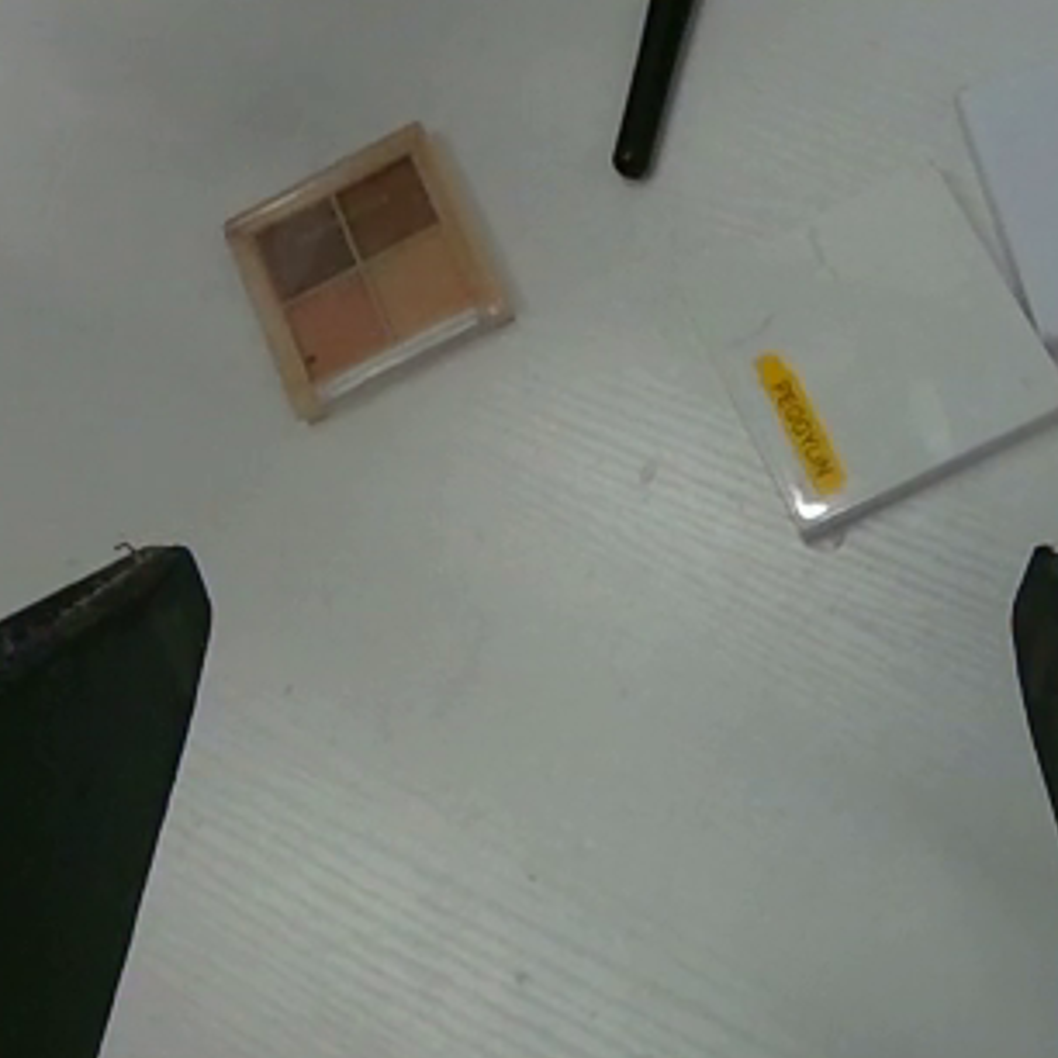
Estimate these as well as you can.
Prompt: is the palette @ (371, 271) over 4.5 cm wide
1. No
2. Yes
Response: 2.

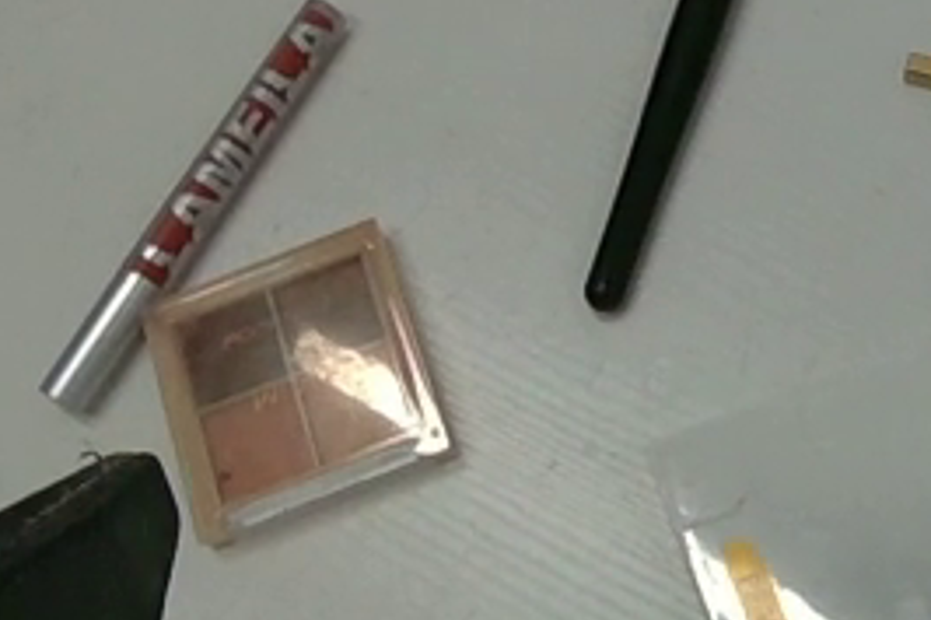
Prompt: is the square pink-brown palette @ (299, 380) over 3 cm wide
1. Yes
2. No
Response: 1.

